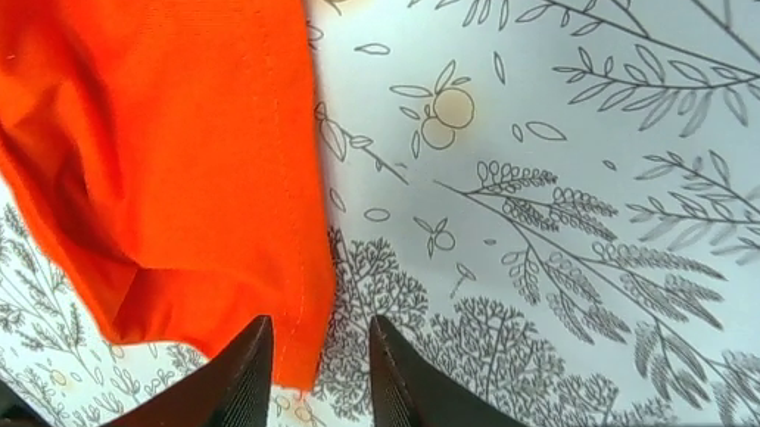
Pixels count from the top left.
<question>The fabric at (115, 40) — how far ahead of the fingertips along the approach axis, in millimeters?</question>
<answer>About 69 mm along the axis.</answer>
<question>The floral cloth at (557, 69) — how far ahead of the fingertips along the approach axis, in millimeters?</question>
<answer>About 31 mm along the axis.</answer>
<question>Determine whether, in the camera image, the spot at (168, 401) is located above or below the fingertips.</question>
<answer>The spot at (168, 401) appears below the fingertips in the camera image.</answer>
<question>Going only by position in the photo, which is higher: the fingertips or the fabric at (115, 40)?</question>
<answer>The fabric at (115, 40) is higher in the photo.</answer>
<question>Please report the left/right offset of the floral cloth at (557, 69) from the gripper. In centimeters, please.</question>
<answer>From here, 5.2 cm to the right.</answer>
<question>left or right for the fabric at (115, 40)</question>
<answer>That's left.</answer>
